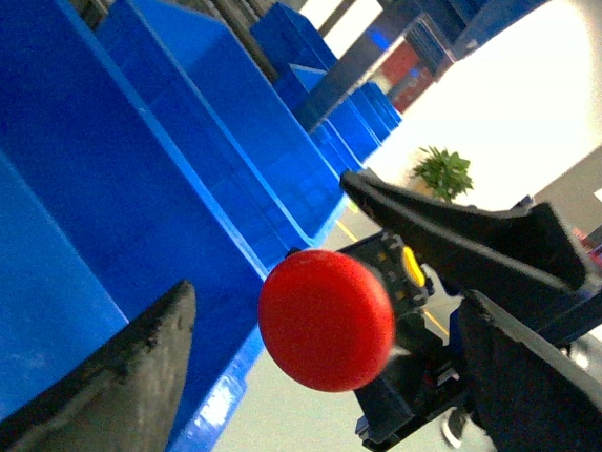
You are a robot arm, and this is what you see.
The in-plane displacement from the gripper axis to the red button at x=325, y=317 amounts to 0.1 inches to the right and 0.8 inches down.
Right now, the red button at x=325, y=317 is 1.0 inches from the gripper tips.
